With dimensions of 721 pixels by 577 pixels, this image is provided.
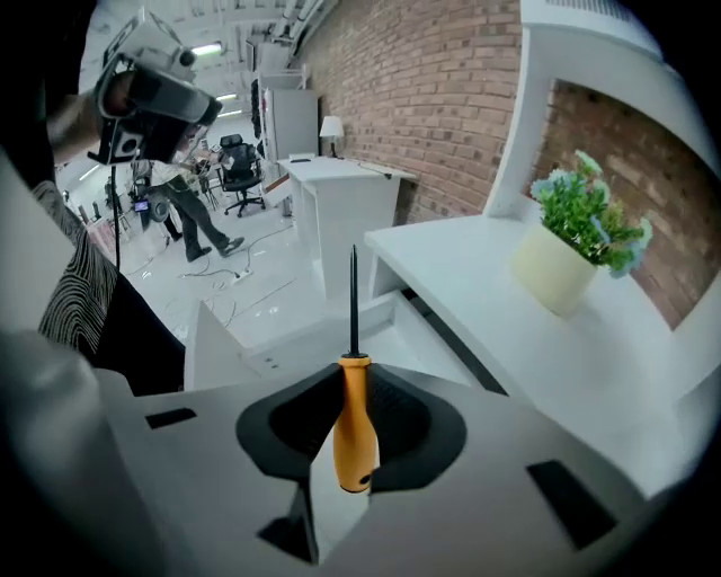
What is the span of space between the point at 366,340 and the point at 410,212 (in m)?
0.885

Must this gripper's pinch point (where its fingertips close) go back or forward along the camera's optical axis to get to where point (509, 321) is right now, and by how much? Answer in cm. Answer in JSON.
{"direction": "forward", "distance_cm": 3.2}

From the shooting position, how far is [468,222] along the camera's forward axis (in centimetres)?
31.1

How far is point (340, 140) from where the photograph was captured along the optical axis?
1.332m

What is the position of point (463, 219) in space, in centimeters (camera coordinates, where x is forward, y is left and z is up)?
(32.3, -23.1, 14.1)

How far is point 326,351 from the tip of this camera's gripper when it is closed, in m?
0.235

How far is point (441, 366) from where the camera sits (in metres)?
0.254

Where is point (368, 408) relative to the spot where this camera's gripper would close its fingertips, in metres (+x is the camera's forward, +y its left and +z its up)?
(-0.007, -0.015, -0.031)

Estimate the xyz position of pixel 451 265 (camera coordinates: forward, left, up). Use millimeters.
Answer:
(199, -119, 23)

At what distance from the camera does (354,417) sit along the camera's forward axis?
0.100 metres

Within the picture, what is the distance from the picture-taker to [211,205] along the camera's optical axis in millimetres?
2604

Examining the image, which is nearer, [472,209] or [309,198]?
[472,209]

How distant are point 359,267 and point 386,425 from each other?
3.431 feet

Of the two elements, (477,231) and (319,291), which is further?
(319,291)

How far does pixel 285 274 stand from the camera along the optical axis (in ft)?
4.279

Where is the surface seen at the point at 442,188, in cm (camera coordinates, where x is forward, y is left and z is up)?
(72.3, -41.7, 46.8)

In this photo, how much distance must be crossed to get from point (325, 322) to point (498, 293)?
0.254 metres

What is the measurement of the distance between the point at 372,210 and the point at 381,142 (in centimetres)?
57.3

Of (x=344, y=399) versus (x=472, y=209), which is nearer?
(x=344, y=399)

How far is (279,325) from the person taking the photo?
3.240ft

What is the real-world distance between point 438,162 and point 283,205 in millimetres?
1942

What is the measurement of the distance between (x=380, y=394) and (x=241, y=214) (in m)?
3.008

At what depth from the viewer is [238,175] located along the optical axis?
6.789 ft

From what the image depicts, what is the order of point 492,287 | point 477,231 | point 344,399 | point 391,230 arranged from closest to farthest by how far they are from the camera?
1. point 344,399
2. point 492,287
3. point 391,230
4. point 477,231

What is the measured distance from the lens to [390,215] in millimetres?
934

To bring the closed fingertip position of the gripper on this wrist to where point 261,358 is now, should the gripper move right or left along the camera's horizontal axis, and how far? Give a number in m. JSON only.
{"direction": "left", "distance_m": 0.153}

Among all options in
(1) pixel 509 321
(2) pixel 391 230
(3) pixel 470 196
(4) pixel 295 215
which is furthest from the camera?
(4) pixel 295 215
